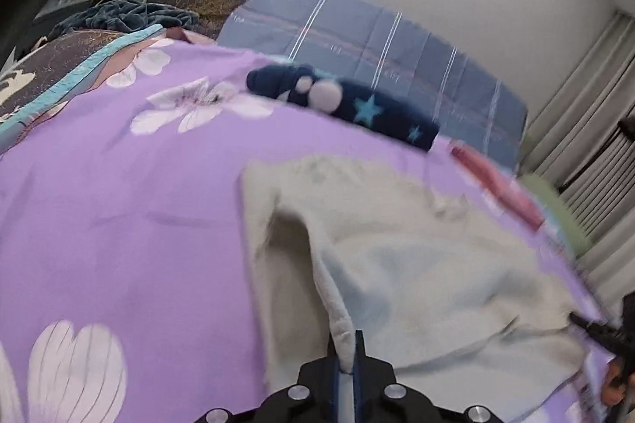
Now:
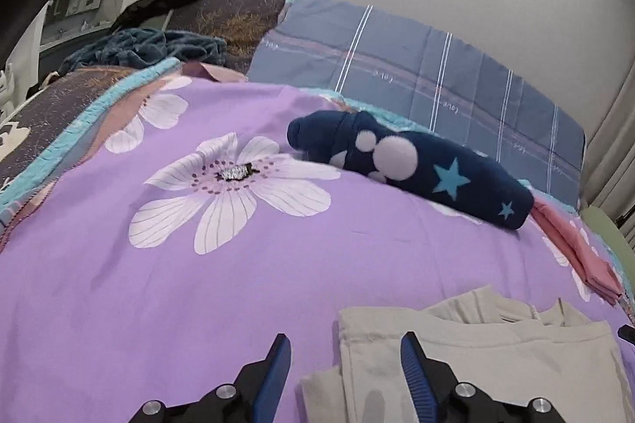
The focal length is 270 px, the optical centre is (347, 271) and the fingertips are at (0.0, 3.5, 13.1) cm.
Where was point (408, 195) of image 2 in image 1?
[335, 119]
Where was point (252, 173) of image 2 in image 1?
[219, 99]
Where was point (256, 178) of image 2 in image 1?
[221, 101]
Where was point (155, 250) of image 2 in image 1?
[150, 133]
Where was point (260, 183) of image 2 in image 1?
[224, 104]
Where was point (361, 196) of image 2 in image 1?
[297, 116]
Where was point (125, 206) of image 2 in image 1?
[126, 113]
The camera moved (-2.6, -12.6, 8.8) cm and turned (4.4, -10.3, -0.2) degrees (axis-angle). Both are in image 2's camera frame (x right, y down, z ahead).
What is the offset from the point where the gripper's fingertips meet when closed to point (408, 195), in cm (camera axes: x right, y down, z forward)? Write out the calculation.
Same point in image 1: (335, 119)
Lens distortion: too large to triangulate
Depth by eye ≈ 32.3 cm
Right of the camera ≈ 7.6 cm
Down from the camera ≈ -9.4 cm
Offset = (right, down, depth) − fingertips = (7.6, -9.4, 32.3) − (0.0, 3.5, 13.1) = (7.6, -12.9, 19.2) cm
Between the fingers? no
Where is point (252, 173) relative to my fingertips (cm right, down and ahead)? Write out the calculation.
Same point in image 1: (219, 99)
Lens distortion: too large to triangulate
Depth by eye ≈ 28.1 cm
Right of the camera ≈ -10.9 cm
Down from the camera ≈ -11.2 cm
Offset = (right, down, depth) − fingertips = (-10.9, -11.2, 28.1) − (0.0, 3.5, 13.1) = (-10.9, -14.7, 15.0) cm
Between the fingers? no
